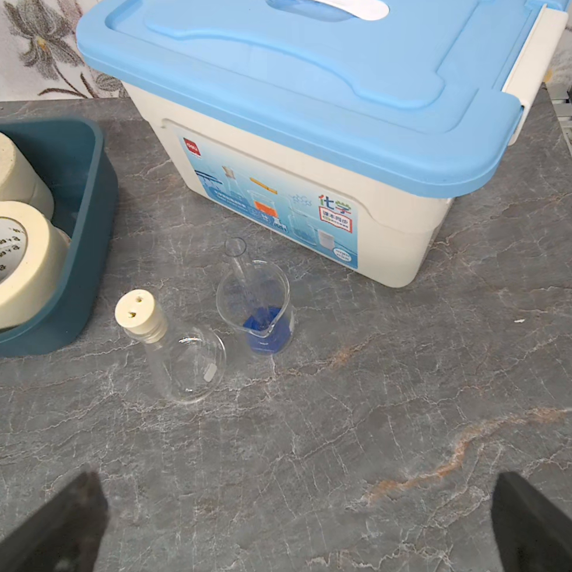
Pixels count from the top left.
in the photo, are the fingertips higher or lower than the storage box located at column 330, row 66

Lower.

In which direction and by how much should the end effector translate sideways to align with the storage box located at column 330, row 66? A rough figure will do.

0.02 m right.

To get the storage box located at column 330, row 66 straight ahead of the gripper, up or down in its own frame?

Up.

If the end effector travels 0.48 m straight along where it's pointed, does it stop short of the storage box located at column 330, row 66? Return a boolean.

False

